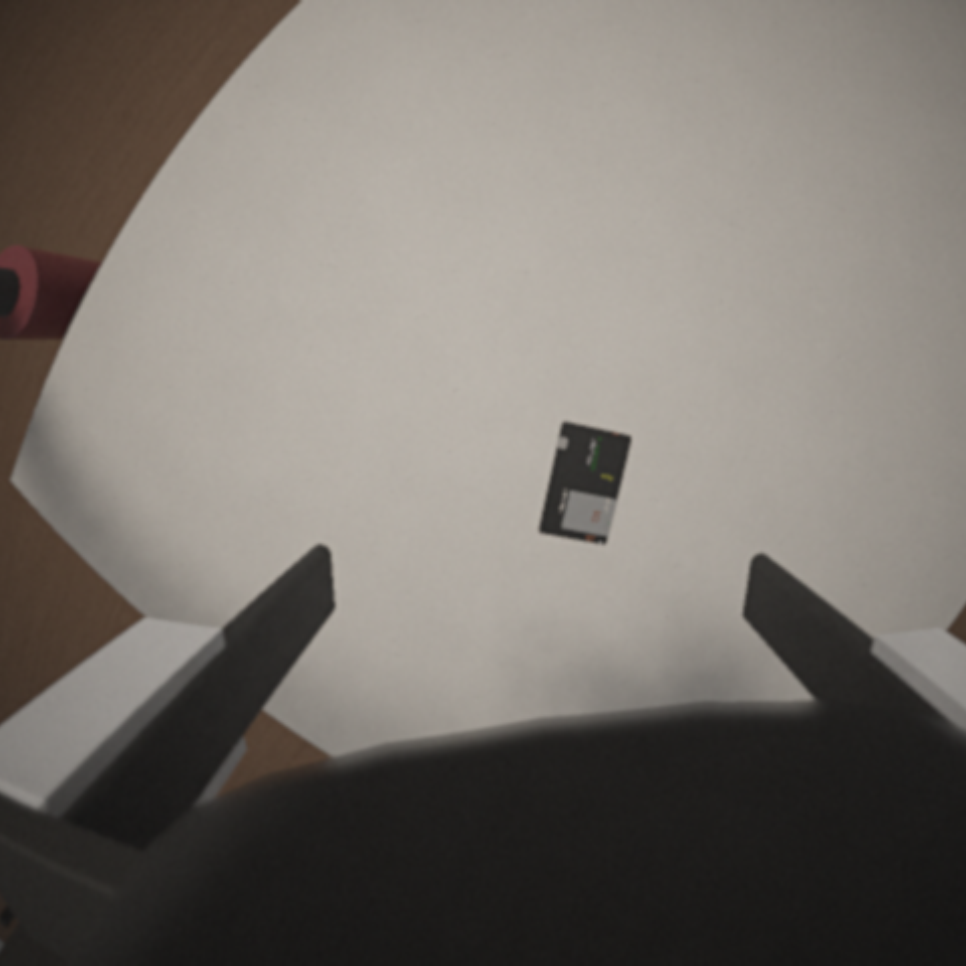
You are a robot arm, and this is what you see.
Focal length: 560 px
* **lateral gap from the gripper to the card:** 4.3 cm to the right
* **pixel (234, 180) left-right relation to gripper:** left
* **pixel (393, 103) lateral side relative to the gripper:** left
